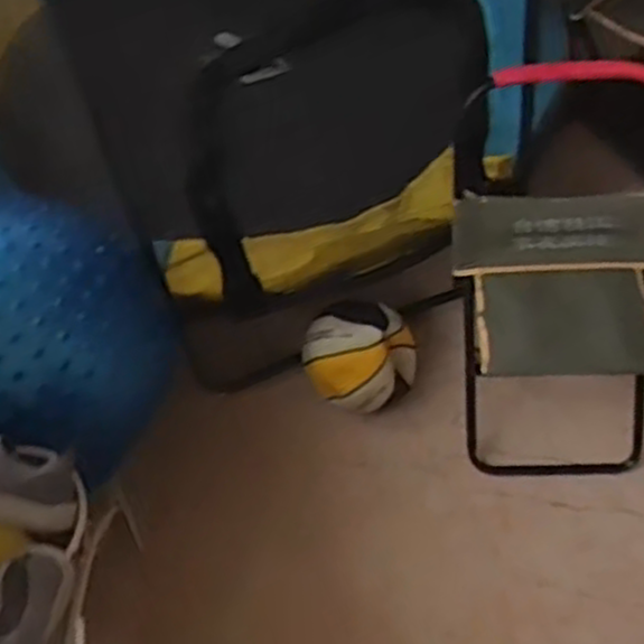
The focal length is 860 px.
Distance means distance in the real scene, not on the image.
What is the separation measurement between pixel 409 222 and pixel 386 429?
1.287 feet

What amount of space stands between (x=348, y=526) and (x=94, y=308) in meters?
0.61

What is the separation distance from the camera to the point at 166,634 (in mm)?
1621

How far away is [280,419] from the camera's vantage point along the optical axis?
68.67 inches

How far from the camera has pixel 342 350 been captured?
1546mm

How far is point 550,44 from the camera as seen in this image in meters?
1.69

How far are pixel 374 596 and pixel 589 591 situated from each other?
371 millimetres

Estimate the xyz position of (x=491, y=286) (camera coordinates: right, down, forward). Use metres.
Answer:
(0.279, -0.056, 1.397)

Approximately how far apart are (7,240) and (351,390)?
0.64 m

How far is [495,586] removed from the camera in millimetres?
1435

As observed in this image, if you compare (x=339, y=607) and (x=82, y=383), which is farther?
(x=339, y=607)

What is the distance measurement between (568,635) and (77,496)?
32.17 inches

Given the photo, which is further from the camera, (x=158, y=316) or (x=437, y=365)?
(x=437, y=365)

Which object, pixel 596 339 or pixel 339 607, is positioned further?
pixel 339 607

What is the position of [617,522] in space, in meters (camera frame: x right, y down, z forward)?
(0.534, 0.363, 1.501)

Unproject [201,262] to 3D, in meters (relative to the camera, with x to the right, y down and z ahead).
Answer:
(-0.202, -0.097, 1.479)

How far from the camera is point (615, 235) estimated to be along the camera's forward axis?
1377 mm

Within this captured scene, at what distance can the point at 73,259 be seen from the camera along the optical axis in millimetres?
1229

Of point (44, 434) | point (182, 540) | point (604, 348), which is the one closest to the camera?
point (44, 434)

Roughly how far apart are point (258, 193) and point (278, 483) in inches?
26.57

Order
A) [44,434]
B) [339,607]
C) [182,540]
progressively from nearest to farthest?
1. [44,434]
2. [339,607]
3. [182,540]

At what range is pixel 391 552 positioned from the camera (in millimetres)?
1476

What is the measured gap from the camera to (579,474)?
1545 mm
